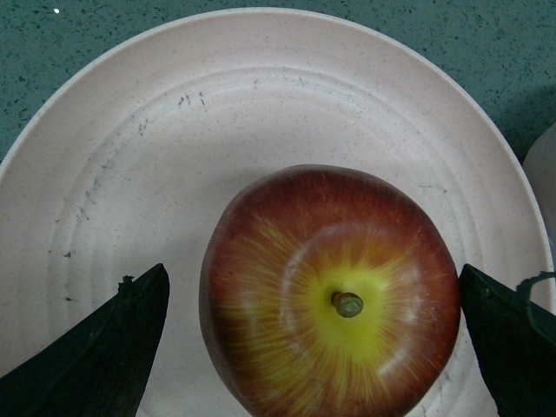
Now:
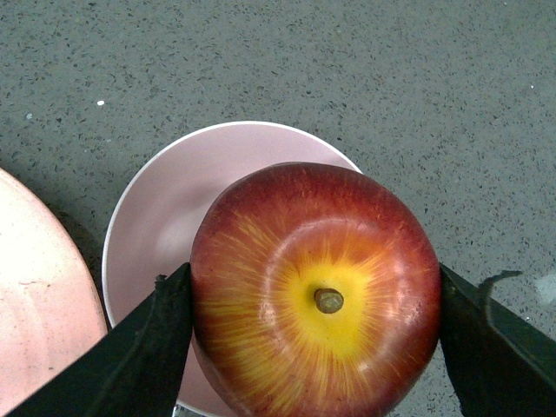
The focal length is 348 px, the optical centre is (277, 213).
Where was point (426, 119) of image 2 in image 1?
out of view
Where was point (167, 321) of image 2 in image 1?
on the gripper
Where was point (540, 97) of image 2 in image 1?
out of view
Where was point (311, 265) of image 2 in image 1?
moved
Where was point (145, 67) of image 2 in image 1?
[494, 9]
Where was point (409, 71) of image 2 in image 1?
out of view
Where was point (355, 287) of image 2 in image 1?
moved
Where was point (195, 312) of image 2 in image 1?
on the gripper
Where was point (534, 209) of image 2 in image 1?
out of view
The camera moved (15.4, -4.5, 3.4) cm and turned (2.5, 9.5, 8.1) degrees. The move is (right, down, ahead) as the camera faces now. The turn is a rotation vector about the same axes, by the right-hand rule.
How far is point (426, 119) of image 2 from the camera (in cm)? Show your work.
In image 1: out of view, so can't triangulate
Depth by eye ≈ 23.8 cm
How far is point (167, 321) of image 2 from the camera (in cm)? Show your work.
In image 1: it moves with the camera, so can't triangulate
Depth by eye ≈ 7.7 cm
